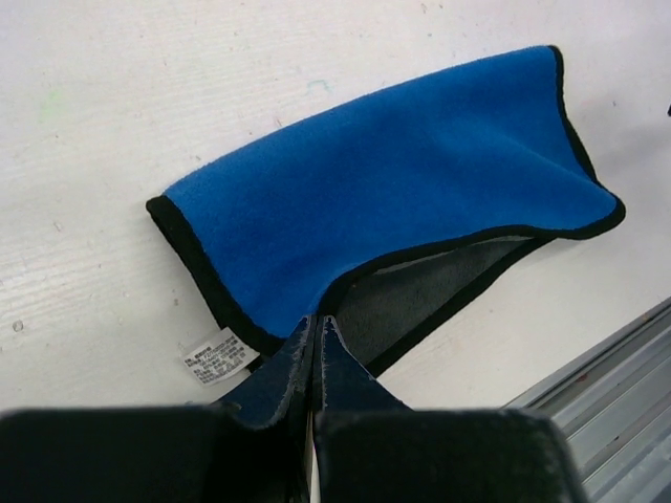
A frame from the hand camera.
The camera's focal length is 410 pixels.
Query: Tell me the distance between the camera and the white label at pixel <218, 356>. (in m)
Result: 0.202 m
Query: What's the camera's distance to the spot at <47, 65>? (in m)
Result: 0.195 m
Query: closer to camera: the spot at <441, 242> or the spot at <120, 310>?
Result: the spot at <120, 310>
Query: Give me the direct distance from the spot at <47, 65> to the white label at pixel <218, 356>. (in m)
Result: 0.164 m
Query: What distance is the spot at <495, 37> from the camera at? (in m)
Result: 0.302 m
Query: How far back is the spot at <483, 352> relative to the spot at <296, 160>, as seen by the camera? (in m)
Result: 0.041 m
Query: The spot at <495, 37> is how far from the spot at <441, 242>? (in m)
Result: 0.175 m
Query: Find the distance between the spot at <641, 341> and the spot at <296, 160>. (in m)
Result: 0.290 m
